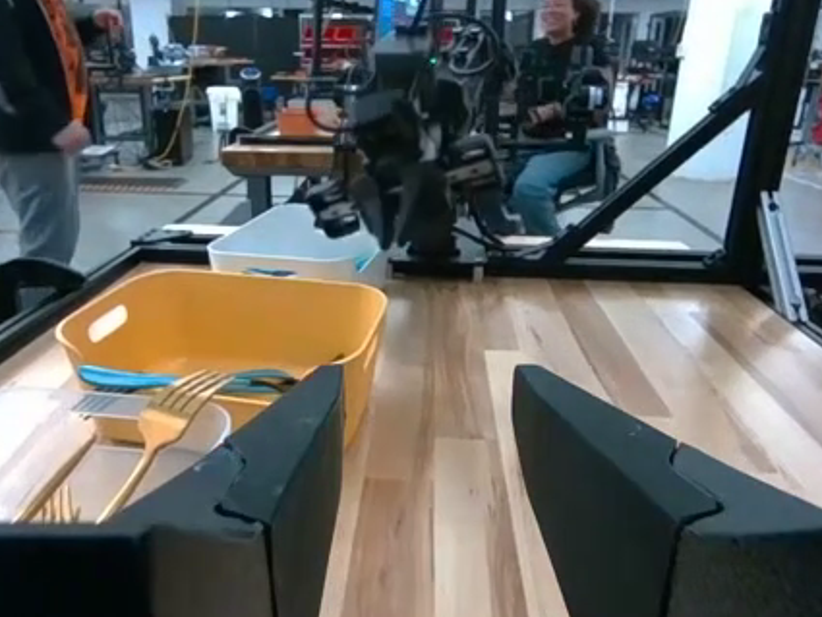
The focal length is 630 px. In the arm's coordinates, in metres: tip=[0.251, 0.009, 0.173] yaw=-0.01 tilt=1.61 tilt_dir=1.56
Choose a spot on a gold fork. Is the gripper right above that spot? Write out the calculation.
Gold fork: at (171, 409)
Spot straight below the gripper: below the image
Gap right in the image ~ -0.117 m
Gap up in the image ~ 0.189 m
Image right, in the arm's axes = (cos(yaw), sin(yaw)) = (cos(-0.01), sin(-0.01)) = (1.000, -0.010)
Image up, in the arm's axes = (-sin(yaw), cos(yaw)) = (0.010, 1.000)
Move = gap right * image right + gap up * image up = -0.117 * (1.000, -0.010) + 0.189 * (0.010, 1.000) = (-0.115, 0.190) m
Goal = tip + move = (0.251, 0.009) + (-0.115, 0.190) = (0.136, 0.199) m
Length of the move = sqrt((-0.115)**2 + 0.190**2) = 0.222 m
Lined up (within 0.02 m)? 0.222 >= 0.02, so no
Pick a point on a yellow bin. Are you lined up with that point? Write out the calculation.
Yellow bin: at (178, 322)
Spot straight below the gripper: below the image
Gap right in the image ~ -0.176 m
Gap up in the image ~ 0.386 m
Image right, in the arm's axes = (cos(yaw), sin(yaw)) = (cos(-0.01), sin(-0.01)) = (1.000, -0.010)
Image up, in the arm's axes = (-sin(yaw), cos(yaw)) = (0.010, 1.000)
Move = gap right * image right + gap up * image up = -0.176 * (1.000, -0.010) + 0.386 * (0.010, 1.000) = (-0.172, 0.388) m
Goal = tip + move = (0.251, 0.009) + (-0.172, 0.388) = (0.079, 0.397) m
Length of the move = sqrt((-0.172)**2 + 0.388**2) = 0.424 m
Lined up (within 0.02 m)? 0.424 >= 0.02, so no
